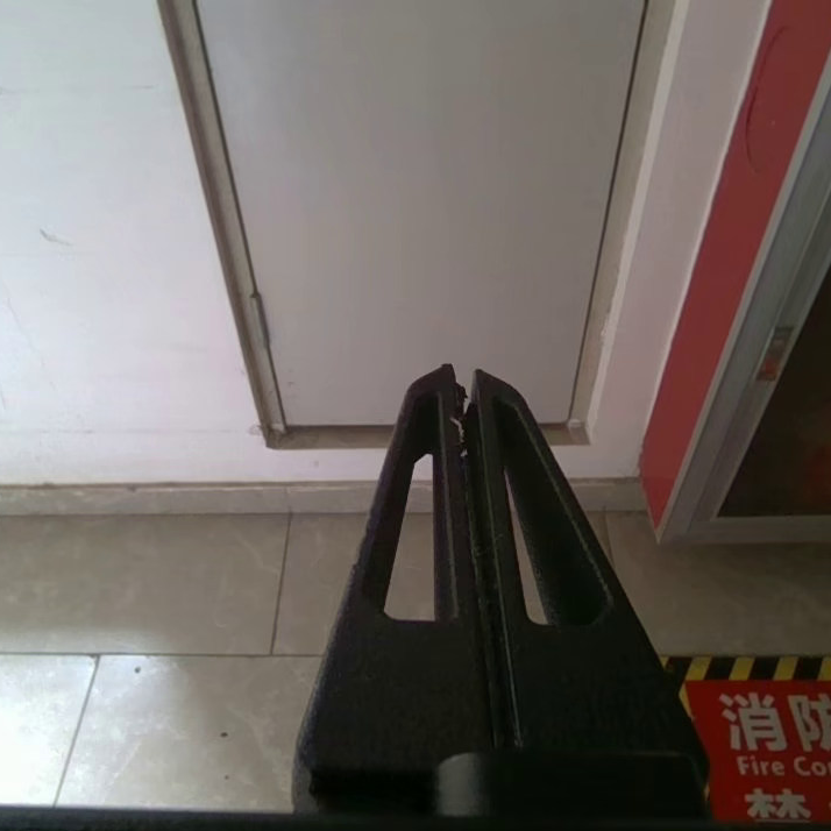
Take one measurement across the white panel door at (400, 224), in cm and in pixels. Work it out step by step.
Physical size ≈ 53.4 cm
Edge pixels: (215, 224), (603, 224)
Apparent size = 603 - 215 = 388 px
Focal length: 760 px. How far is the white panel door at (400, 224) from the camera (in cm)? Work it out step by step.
Distance from the camera = focal length * physical size / apparent size = 760 * 53.4 / 388 = 104.6 cm
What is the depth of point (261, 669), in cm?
126.1
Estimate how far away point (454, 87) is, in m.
0.915
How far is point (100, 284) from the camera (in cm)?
110.2
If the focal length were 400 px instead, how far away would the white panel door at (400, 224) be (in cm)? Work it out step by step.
Distance from the camera = focal length * physical size / apparent size = 400 * 53.4 / 388 = 55.1 cm
